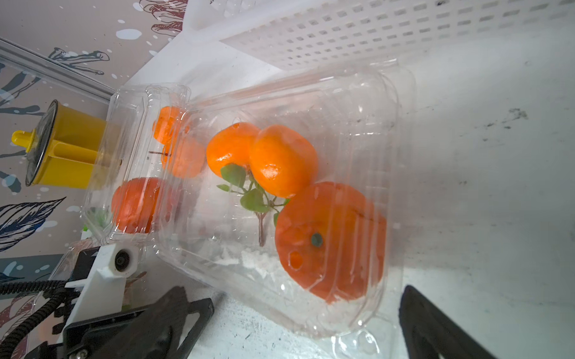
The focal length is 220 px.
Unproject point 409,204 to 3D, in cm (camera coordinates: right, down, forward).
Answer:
(9.2, 1.7, 16.0)

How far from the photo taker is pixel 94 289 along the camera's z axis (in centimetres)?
20.9

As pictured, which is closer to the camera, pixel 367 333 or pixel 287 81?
pixel 367 333

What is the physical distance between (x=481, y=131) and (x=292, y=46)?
15.9cm

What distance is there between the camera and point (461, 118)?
15.0cm

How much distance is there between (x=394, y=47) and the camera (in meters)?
0.18

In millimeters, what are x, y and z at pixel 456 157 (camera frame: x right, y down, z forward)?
(119, -15, 148)

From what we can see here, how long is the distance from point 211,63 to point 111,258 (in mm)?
299

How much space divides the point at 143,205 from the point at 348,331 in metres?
0.28

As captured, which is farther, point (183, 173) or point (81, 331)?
point (183, 173)

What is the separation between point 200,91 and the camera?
1.201ft

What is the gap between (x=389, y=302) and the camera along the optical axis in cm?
15.7

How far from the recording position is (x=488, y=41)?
14.9 cm

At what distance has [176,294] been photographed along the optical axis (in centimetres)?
9.1

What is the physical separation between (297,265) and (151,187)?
10.47 inches

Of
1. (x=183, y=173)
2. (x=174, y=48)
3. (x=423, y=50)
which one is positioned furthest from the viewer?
(x=174, y=48)

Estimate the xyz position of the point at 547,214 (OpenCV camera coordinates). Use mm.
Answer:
(149, 18, 120)

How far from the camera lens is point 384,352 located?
0.501ft

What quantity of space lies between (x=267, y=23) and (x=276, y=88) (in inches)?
4.48

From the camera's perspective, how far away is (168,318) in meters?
0.08

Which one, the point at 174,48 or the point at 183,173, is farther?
the point at 174,48

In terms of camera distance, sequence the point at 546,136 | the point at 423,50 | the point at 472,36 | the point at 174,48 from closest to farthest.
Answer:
1. the point at 546,136
2. the point at 472,36
3. the point at 423,50
4. the point at 174,48

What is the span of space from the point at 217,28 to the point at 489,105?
0.669 ft
